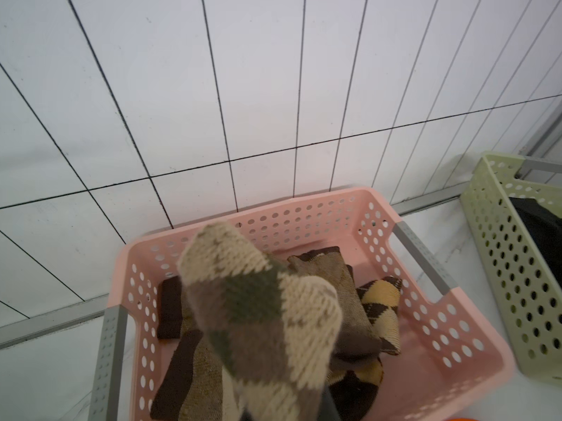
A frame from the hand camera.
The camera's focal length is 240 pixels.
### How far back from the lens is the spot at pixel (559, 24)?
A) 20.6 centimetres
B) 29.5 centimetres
B

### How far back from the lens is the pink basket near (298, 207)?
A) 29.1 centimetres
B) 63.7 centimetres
A

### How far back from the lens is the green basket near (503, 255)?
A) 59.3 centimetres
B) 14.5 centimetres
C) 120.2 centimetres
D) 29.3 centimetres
D

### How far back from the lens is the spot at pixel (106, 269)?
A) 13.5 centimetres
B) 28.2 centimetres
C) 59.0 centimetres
B

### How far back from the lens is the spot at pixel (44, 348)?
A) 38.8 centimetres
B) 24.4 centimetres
B

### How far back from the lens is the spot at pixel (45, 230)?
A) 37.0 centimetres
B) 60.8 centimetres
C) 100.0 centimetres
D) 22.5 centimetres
D

